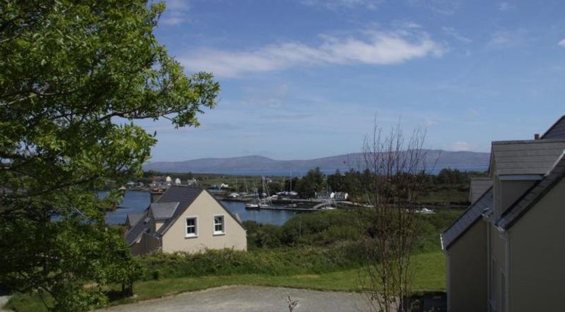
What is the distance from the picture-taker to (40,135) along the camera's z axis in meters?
4.71

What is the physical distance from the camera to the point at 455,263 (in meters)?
12.4

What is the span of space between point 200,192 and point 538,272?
81.8 feet

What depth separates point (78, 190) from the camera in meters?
6.11

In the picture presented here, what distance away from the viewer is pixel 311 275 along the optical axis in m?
21.8

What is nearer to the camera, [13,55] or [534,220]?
[13,55]

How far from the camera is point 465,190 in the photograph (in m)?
48.4

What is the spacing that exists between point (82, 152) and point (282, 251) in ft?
68.4

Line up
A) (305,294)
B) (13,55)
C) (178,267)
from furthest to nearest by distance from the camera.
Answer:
1. (178,267)
2. (305,294)
3. (13,55)

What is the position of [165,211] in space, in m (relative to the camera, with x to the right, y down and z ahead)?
(-7.86, 3.71, 31.20)

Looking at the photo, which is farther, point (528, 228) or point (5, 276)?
point (528, 228)

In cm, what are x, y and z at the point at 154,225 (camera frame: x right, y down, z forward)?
(-856, 463, 3092)

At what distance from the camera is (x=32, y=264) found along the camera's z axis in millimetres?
6129

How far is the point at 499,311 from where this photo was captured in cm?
945

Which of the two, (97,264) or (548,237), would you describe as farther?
(548,237)

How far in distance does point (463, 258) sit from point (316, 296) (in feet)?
20.6

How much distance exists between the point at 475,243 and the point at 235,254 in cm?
1271

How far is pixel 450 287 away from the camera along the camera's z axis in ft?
40.8

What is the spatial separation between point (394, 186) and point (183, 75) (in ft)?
13.4

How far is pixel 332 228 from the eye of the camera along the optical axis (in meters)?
36.9

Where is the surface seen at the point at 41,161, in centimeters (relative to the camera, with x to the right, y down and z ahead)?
(-255, 5, 492)

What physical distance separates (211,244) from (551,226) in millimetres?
25581

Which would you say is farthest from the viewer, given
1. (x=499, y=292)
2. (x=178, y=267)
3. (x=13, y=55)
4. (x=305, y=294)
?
(x=178, y=267)
